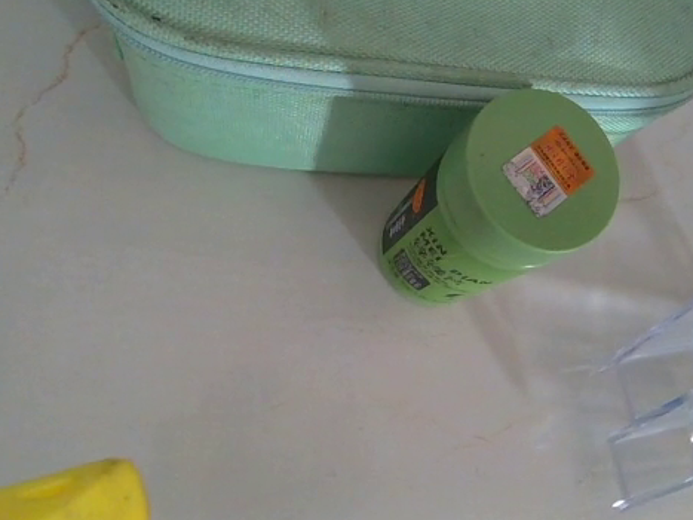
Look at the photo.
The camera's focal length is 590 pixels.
Operator: Starting from the current fingertip position, how should the arm move in the gripper frame to reach the mint-green zip pouch at (383,20)? Reply in plain English.
Robot: The fingertips will meet the mint-green zip pouch at (383,20) after a gripper-frame move of 1 centimetre left, 6 centimetres up and 12 centimetres forward.
